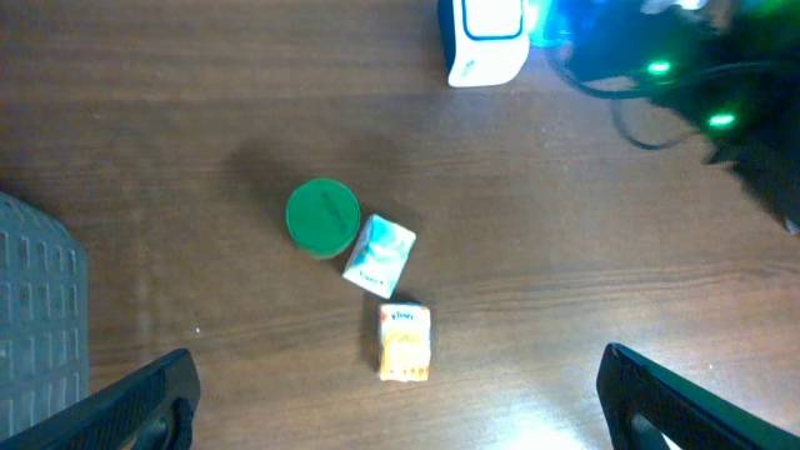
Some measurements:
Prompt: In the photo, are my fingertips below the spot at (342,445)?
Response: no

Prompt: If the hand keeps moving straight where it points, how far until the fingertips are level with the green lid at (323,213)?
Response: 26 centimetres

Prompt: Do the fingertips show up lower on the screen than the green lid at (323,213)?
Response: yes

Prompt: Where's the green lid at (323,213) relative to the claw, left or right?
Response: left

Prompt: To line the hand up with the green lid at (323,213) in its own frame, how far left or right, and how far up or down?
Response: left by 7 centimetres, down by 8 centimetres

